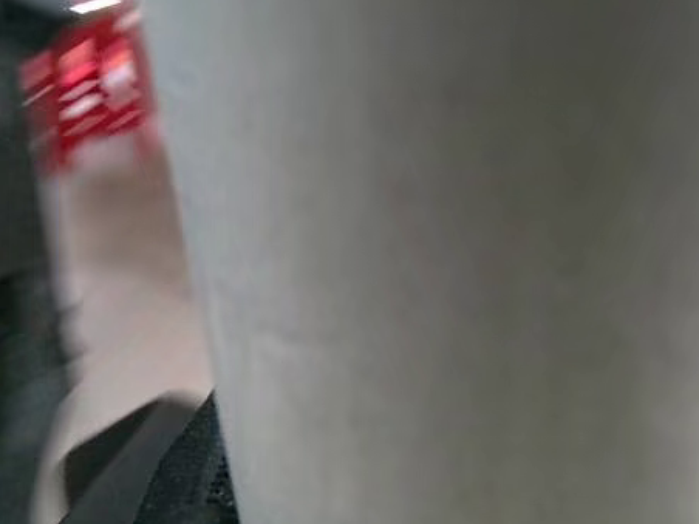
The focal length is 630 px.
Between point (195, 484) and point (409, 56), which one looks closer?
point (409, 56)

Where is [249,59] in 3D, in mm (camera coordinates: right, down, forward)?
(-7, -15, 47)

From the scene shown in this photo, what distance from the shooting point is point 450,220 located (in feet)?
0.150

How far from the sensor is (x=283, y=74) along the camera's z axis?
4.6cm

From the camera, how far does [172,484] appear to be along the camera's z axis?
0.220ft

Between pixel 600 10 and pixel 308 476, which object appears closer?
pixel 600 10

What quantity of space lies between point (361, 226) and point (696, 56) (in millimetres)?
26

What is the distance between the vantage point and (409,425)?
0.054m

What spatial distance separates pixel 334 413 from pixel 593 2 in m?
0.038

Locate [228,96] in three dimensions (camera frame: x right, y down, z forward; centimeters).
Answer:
(-0.9, -1.3, 4.9)

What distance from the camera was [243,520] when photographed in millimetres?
62

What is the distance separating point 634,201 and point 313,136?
24 mm

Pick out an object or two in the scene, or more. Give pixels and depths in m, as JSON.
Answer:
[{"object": "leg", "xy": [506, 262], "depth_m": 0.046}]

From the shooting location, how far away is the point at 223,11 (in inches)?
1.82

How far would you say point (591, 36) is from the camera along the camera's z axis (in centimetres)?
3.9

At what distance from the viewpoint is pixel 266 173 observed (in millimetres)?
50

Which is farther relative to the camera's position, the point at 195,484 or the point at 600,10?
the point at 195,484
